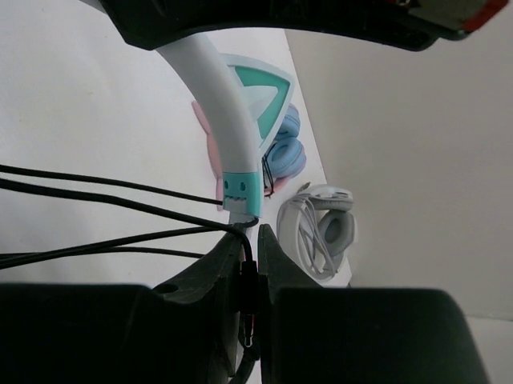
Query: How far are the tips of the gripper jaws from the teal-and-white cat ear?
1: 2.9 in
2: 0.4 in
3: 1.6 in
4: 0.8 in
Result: 1
